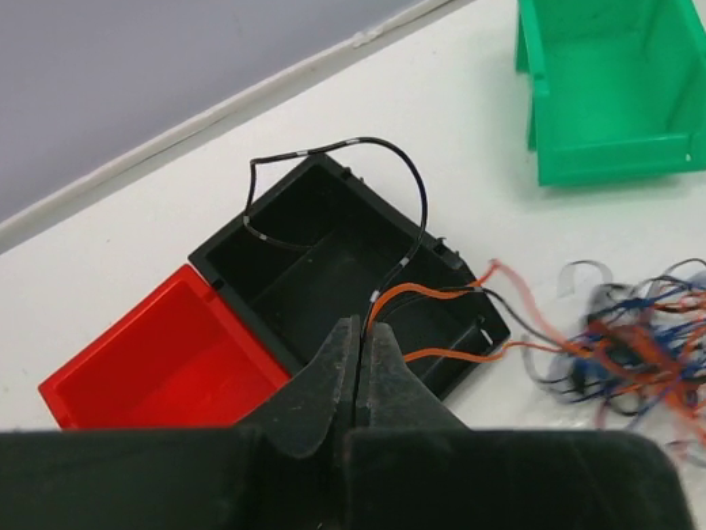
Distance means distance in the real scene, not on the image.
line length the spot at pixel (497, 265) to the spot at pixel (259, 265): 18 cm
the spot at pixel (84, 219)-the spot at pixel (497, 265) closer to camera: the spot at pixel (497, 265)
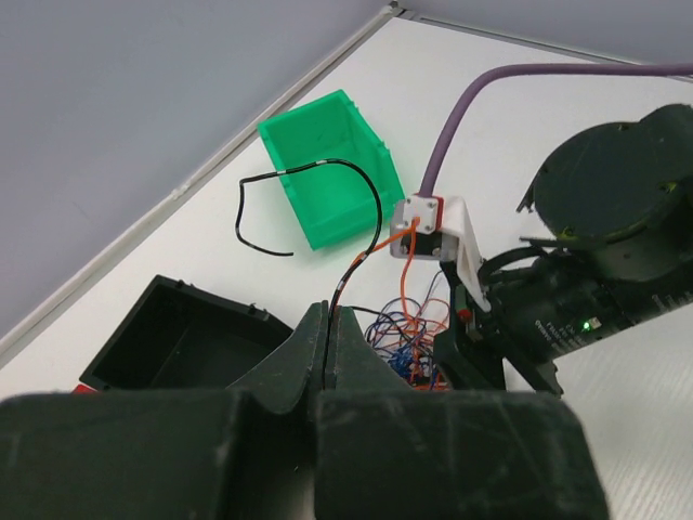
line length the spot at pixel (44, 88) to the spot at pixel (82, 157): 8 cm
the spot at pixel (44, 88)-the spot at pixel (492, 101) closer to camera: the spot at pixel (44, 88)
